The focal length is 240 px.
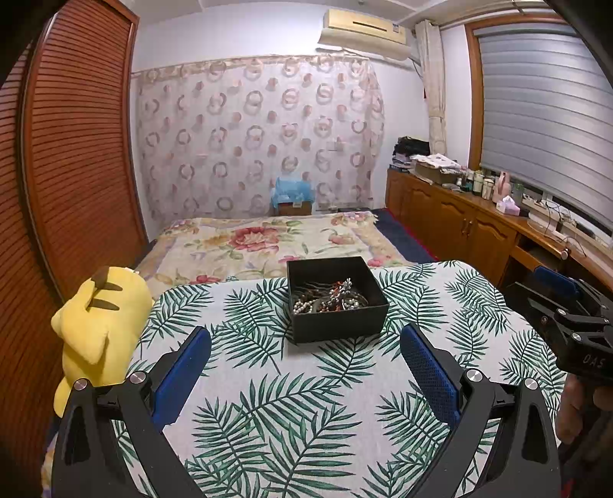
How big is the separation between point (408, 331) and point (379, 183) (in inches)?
94.63

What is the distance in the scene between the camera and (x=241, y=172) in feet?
6.391

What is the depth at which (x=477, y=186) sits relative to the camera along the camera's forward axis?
1422 millimetres

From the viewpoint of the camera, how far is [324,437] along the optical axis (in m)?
0.192

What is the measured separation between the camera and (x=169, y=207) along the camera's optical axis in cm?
192.9

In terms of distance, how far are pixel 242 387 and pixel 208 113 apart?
83.21 inches

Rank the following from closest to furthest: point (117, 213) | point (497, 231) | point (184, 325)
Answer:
1. point (184, 325)
2. point (117, 213)
3. point (497, 231)

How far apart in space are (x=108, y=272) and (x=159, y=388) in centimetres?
67.3

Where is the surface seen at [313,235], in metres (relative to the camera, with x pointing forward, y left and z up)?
(1.283, -0.041, 0.141)

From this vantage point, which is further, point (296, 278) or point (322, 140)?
point (322, 140)

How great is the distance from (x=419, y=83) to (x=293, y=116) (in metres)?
1.432

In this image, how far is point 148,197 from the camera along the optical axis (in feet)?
5.982

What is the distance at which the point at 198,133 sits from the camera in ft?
5.497

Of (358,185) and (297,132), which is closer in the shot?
(297,132)

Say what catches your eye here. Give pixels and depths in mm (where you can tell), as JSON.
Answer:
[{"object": "floral cover", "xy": [268, 241], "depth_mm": 1212}, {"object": "slatted wooden wardrobe", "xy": [77, 153]}, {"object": "yellow plush toy", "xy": [100, 326]}, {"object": "palm-leaf cloth", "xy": [307, 402], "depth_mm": 230}, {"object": "black open box", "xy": [337, 322], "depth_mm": 292}]

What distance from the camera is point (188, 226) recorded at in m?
1.283

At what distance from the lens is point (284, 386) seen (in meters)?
0.248

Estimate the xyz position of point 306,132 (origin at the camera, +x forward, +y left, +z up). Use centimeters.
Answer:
(189.3, -0.2, 114.7)
